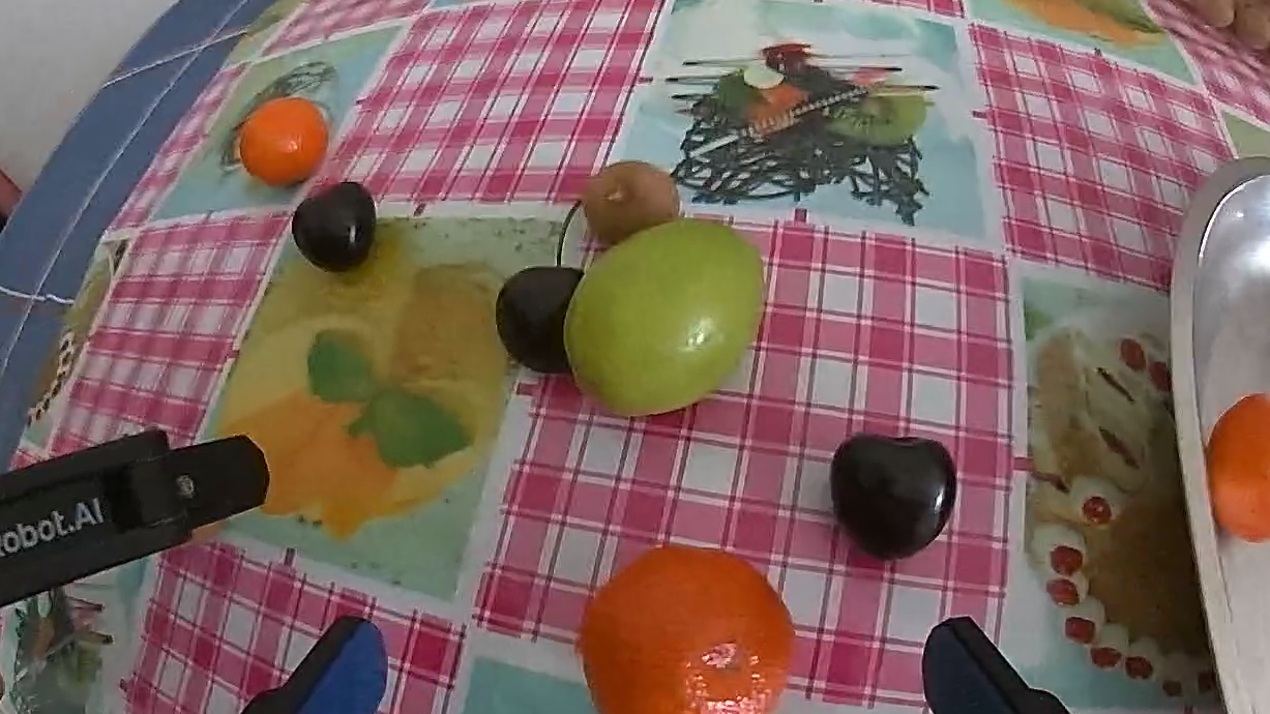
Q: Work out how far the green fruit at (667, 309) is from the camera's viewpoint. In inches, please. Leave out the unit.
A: 5.2
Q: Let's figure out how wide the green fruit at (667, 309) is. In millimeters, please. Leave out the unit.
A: 47
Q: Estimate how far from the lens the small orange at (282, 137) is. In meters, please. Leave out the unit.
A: 0.196
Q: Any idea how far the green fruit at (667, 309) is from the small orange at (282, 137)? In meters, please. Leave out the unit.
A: 0.184
